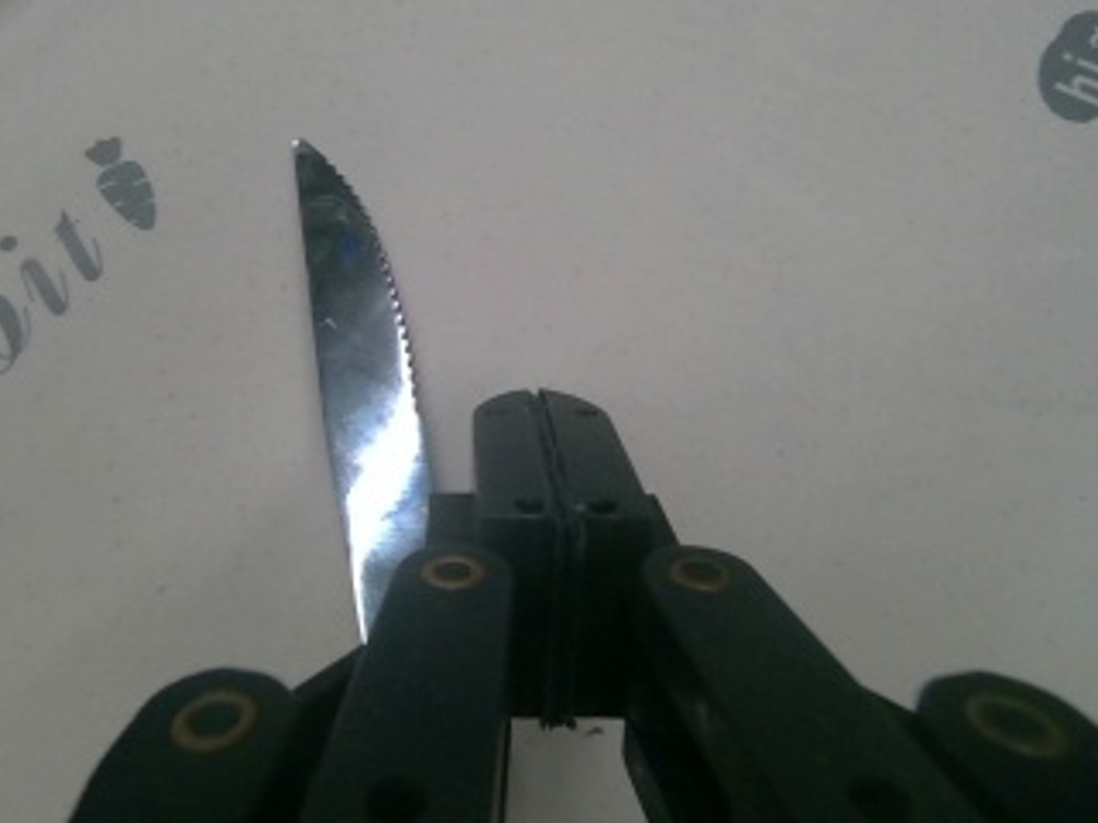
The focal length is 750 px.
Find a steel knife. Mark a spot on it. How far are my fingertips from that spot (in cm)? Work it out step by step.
Where the fingertips would meet: at (521, 461), depth ≈ 11.4 cm
Steel knife: at (361, 368), depth ≈ 12.3 cm
Forward = object depth - fingertip depth = 12.3 - 11.4 = 0.9 cm
Right of the fingertips ≈ -2.5 cm
Down from the fingertips ≈ -1.5 cm
Distance = √(forward² + right² + down²) = √(0.9² + (-2.5)² + (-1.5)²) = 3.1 cm
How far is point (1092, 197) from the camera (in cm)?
14.3
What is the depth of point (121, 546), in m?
0.11
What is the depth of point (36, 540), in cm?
11.1
